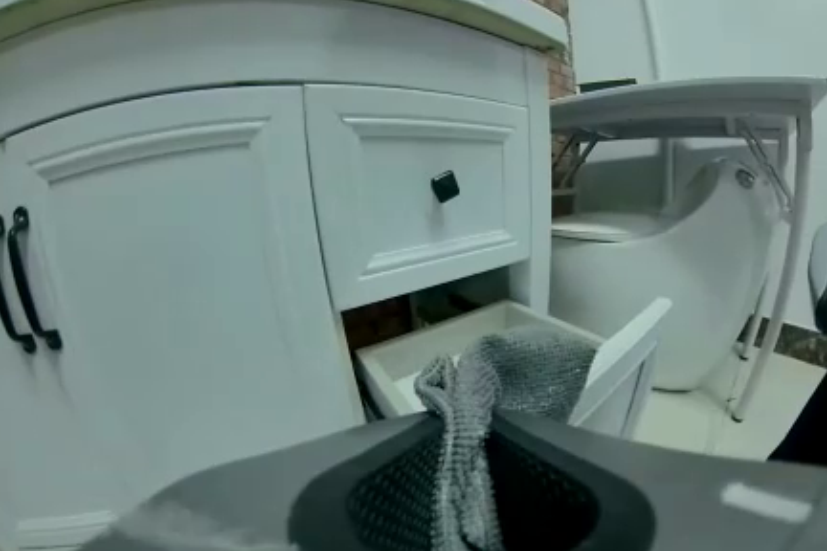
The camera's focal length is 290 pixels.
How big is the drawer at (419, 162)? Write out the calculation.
Physical span ≈ 21.8 cm
Endpoints: (415, 93), (427, 286)
Apparent span = √((427 - 415)² + (286 - 93)²) = 193 px
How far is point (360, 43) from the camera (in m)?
0.243
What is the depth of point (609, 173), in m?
1.115
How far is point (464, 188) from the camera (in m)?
0.349
